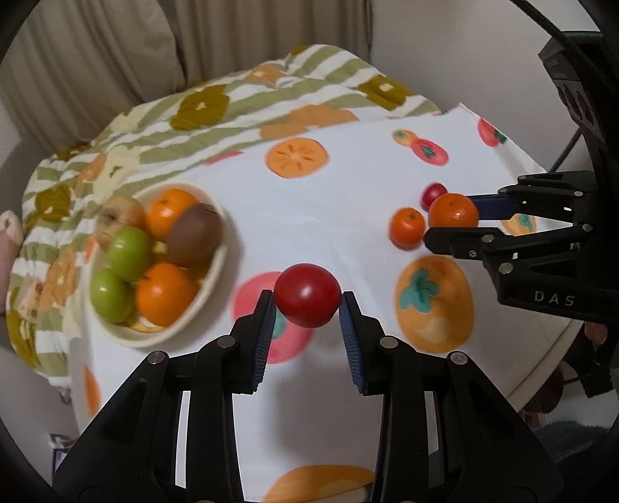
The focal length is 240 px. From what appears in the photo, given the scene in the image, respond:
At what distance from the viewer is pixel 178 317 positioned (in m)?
0.169

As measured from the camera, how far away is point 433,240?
14.0 centimetres

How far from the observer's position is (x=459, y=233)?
0.402 ft

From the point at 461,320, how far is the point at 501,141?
31.3cm

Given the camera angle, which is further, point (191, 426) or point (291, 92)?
point (291, 92)

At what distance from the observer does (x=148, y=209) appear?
26.1 cm

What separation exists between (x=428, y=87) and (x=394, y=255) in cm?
104.9

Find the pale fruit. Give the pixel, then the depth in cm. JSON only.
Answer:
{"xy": [116, 221], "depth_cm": 19.4}

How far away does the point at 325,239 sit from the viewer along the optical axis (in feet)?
0.783

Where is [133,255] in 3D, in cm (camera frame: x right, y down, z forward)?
(-15.6, 1.6, 17.1)

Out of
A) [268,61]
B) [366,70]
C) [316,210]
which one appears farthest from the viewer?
[268,61]

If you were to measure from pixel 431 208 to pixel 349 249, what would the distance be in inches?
3.80

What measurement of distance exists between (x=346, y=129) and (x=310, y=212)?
17.0 cm

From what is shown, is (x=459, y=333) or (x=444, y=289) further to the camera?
(x=444, y=289)

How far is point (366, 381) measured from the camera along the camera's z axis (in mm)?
65

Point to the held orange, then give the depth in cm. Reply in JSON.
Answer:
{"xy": [453, 211], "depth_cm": 13.5}

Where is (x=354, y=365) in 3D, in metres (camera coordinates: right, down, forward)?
(0.017, 0.047, 0.078)

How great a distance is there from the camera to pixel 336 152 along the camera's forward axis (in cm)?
30.8

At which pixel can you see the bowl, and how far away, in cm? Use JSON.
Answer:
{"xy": [209, 286], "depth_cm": 18.3}

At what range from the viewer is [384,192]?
0.266m
